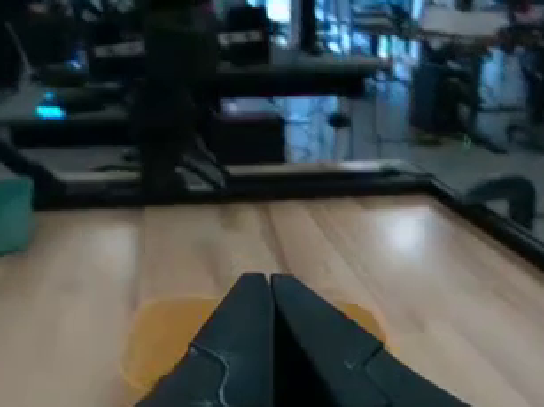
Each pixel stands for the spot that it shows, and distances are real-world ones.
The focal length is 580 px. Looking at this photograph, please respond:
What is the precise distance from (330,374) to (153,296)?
1.518 ft

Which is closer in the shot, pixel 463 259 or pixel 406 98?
pixel 463 259

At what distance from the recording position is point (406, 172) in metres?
0.843

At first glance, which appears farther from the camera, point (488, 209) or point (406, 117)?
point (406, 117)

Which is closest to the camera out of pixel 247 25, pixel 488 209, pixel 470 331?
pixel 470 331

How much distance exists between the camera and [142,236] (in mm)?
645

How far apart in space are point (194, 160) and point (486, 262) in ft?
1.291

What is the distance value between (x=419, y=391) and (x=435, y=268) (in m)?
0.540

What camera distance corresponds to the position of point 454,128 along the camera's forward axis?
5105 mm

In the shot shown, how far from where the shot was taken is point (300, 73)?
3.589 feet

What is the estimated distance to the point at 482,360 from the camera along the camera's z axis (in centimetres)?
43.6

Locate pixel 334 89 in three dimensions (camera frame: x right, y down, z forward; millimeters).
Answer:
(115, -219, 1123)

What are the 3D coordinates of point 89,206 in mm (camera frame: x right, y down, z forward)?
(-240, 3, 731)

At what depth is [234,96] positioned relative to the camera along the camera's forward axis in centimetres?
107.5

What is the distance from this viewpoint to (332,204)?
769mm

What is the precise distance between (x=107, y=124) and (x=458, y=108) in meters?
4.519

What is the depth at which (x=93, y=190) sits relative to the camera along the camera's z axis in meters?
0.749

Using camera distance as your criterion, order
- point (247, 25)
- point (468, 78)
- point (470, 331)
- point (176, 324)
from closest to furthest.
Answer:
point (176, 324) < point (470, 331) < point (247, 25) < point (468, 78)

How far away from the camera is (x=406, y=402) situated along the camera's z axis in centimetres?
6.2

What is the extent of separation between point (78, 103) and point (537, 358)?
0.899m

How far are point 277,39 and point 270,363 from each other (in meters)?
1.535

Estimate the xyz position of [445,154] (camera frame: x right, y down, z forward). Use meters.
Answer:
(1.268, -0.362, 4.428)

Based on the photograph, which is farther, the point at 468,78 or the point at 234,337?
the point at 468,78
